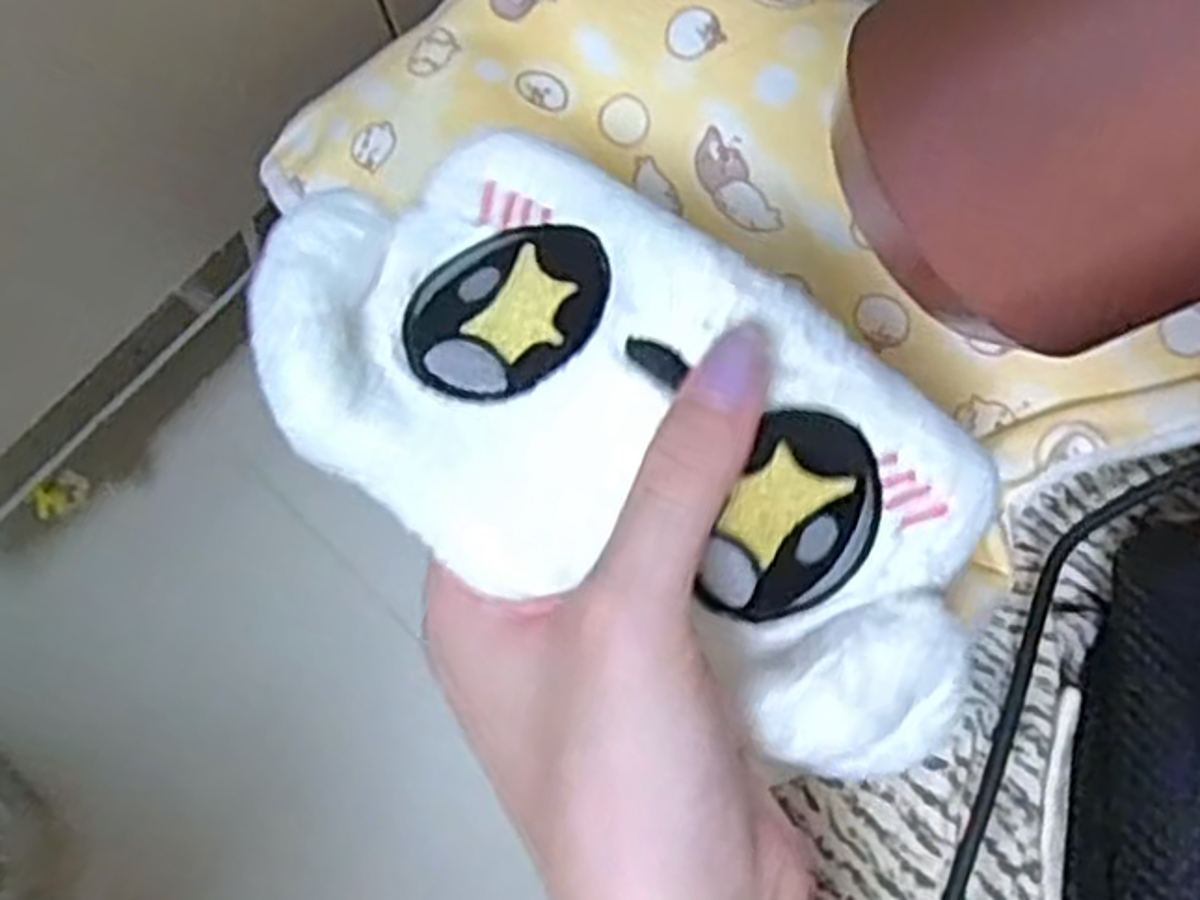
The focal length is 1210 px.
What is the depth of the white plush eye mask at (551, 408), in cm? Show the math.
Edges: (263, 247), (966, 677)
Physical size ~ 18.2 cm
Apparent size = sqrt((966 - 263)**2 + (677 - 247)**2) = 824 px
Depth = focal length * physical size / apparent size = 1210 * 18.2 / 824 = 26.7 cm
